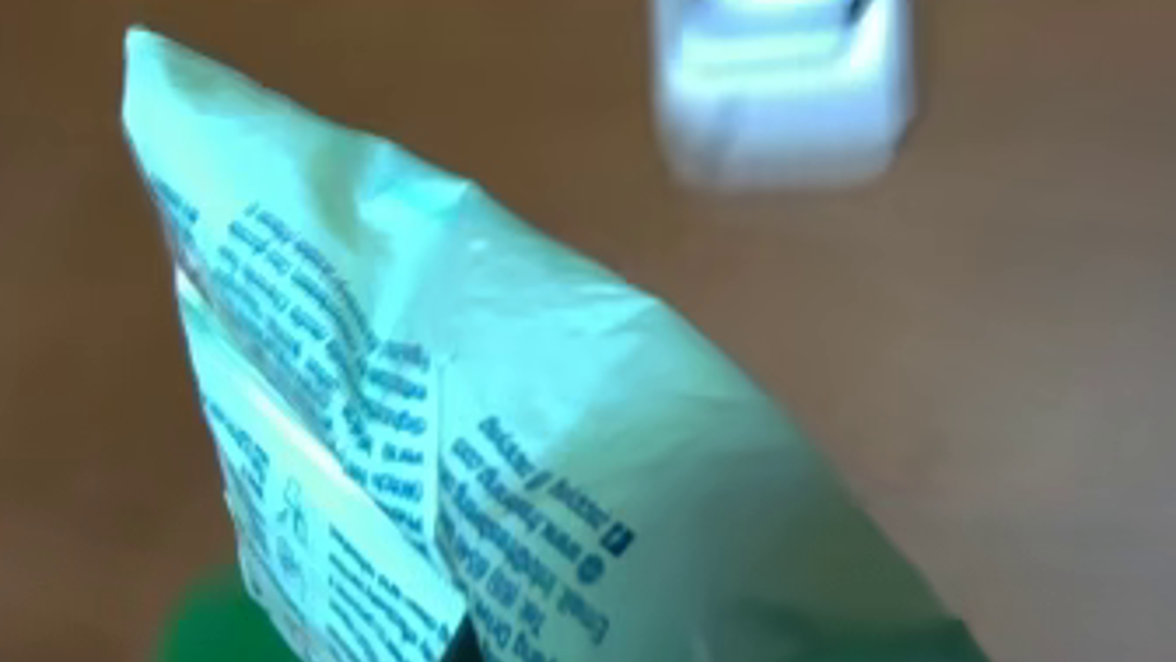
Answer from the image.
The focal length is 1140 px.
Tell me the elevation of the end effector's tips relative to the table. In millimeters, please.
about 344 mm
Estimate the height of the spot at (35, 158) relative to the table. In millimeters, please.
about 0 mm
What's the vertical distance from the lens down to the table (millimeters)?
about 441 mm
